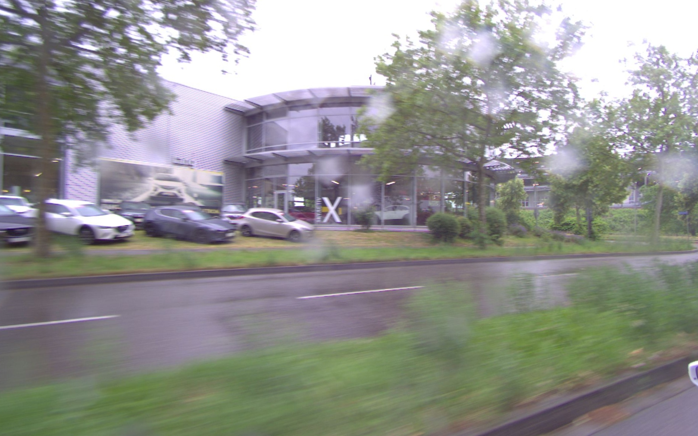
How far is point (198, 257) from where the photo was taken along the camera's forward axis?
9.68 metres

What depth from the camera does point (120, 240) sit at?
49.8 feet

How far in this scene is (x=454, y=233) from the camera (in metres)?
21.7

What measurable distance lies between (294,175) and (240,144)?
5487 mm

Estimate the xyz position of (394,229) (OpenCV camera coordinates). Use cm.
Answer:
(289, 71, 2323)

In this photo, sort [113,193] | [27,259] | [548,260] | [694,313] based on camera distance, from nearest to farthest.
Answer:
1. [694,313]
2. [27,259]
3. [548,260]
4. [113,193]

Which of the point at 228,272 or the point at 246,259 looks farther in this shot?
the point at 246,259

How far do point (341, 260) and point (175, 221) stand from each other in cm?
929

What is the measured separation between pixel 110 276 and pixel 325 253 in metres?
5.39

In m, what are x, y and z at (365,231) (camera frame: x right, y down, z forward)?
(1.00, 0.78, 21.71)

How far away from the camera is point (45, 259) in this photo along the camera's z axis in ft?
29.0

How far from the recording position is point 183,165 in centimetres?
2593

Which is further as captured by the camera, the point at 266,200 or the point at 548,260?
the point at 266,200

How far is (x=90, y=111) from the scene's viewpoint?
12721mm

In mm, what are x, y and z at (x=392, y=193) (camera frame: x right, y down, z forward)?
(6128, -3331, 52067)

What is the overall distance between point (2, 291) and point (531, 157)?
62.4 ft

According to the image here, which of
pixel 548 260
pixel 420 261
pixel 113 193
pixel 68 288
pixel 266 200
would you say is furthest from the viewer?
pixel 266 200

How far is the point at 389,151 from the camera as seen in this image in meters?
15.6

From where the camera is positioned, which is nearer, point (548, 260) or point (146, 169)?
point (548, 260)

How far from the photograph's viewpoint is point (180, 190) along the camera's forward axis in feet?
84.2

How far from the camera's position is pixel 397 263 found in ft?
38.7

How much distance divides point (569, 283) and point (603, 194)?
2373 cm

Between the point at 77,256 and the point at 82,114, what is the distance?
206 inches
